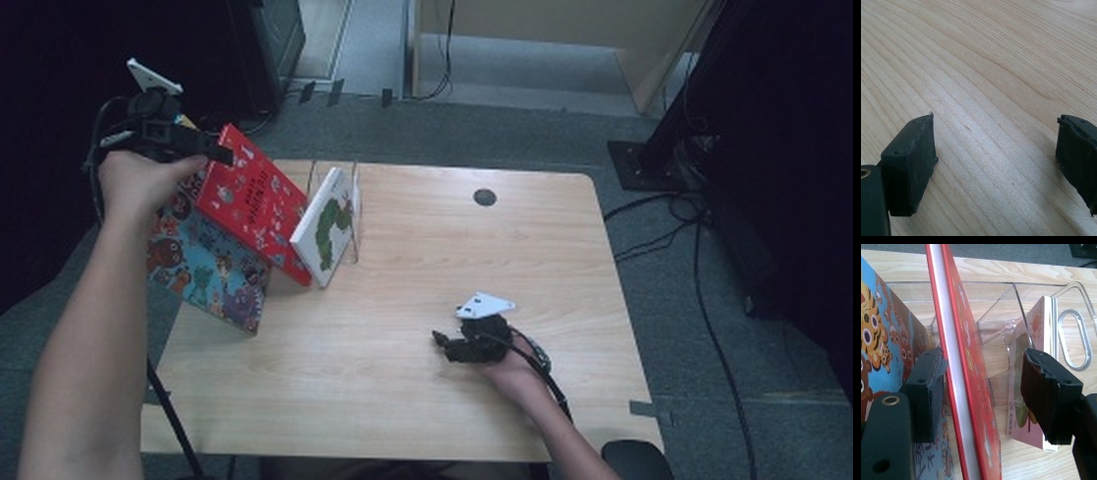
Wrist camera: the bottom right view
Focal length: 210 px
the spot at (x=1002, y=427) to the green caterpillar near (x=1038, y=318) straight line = 0.181 m
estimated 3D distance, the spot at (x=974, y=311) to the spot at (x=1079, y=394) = 0.322 m
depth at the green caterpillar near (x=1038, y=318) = 0.278 m
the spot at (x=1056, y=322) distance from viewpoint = 0.262 m
